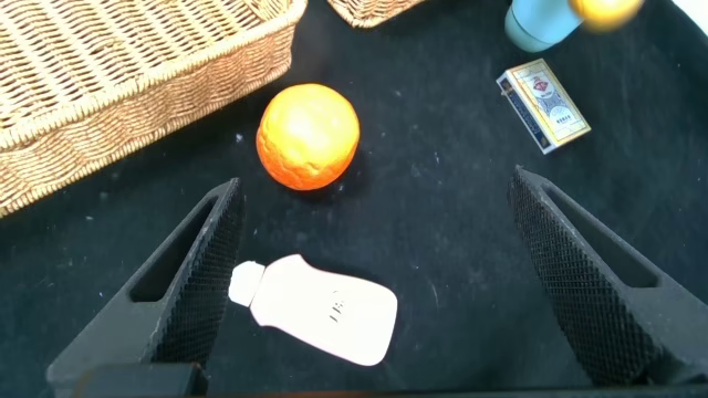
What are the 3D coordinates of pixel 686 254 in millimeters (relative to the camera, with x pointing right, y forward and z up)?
(369, 385, -62)

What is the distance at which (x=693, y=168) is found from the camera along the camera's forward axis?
1.440 ft

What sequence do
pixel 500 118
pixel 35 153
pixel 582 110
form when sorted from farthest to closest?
pixel 582 110 > pixel 500 118 > pixel 35 153

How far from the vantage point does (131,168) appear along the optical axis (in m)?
0.255

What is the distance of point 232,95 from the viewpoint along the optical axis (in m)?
0.288

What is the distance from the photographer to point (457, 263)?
0.997ft

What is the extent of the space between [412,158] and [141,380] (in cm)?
29.3

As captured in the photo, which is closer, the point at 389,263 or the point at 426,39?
the point at 389,263

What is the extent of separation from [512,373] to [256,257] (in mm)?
222

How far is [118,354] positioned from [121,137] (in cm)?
22.0

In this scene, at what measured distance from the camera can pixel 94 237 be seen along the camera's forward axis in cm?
23.4

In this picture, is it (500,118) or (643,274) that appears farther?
(500,118)

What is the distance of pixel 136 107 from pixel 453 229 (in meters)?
0.258

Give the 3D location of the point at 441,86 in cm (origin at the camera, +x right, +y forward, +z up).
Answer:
(9.8, 36.8, 11.4)

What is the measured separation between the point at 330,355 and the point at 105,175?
202mm

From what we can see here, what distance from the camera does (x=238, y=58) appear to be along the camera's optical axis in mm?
254

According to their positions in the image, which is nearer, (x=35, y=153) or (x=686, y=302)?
(x=686, y=302)

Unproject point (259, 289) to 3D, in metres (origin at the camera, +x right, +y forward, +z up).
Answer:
(-0.056, 0.227, -0.058)

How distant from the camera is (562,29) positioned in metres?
0.390

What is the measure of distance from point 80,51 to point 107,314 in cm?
28.0

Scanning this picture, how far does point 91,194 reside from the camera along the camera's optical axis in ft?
0.793

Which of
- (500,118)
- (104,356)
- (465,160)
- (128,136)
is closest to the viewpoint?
(104,356)

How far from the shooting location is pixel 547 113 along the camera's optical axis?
0.375 metres
